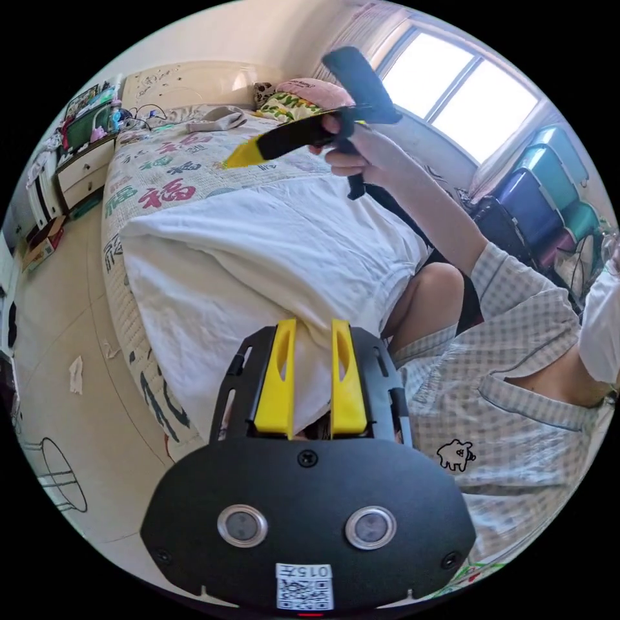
(1) is the spot at (221,263) further away than 0.09 metres from cam
Return a boolean.
Solution: True
(2) How far back from the lens is the spot at (373,218)?
Solution: Approximately 0.415 metres.
(3) Depth estimate for the spot at (162,252), please.
Solution: The spot at (162,252) sits about 0.188 metres away.
(4) Give the depth of the spot at (367,285) relative to the camera.
Solution: Close to 0.291 metres.
